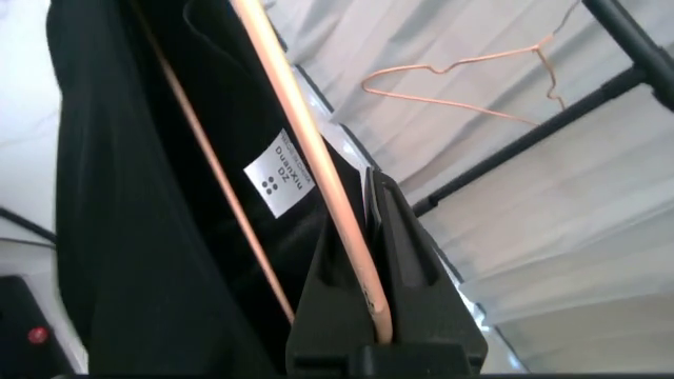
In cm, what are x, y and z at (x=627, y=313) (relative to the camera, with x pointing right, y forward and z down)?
(108.0, 123.8, 45.5)

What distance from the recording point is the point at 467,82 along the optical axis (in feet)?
4.290

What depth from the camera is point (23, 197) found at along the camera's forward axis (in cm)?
93.7

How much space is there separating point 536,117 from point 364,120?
760 millimetres

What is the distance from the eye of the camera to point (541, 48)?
3.568 feet

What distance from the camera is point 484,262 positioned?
1.534 m

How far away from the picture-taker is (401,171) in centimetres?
157.5

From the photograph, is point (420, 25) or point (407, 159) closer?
point (420, 25)

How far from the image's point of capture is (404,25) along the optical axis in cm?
136.9

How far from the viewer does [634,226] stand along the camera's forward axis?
111.6 cm

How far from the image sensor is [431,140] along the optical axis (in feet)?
4.921

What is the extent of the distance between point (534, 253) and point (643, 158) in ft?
1.638

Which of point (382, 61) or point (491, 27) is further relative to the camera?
point (382, 61)

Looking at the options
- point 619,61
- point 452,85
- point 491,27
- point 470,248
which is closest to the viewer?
point 619,61

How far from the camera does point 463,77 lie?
4.286 ft

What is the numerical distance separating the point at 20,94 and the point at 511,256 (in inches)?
73.30

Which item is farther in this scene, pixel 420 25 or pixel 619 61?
pixel 420 25

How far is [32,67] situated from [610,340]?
2300 millimetres

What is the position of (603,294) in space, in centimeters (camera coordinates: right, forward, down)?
(99.4, 123.8, 38.5)

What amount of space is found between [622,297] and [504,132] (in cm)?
72.5

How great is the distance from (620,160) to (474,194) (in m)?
0.497

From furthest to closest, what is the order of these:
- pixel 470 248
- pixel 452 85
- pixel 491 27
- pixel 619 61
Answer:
pixel 470 248 → pixel 452 85 → pixel 491 27 → pixel 619 61

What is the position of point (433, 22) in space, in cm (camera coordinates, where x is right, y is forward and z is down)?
(37.9, 129.8, -64.1)
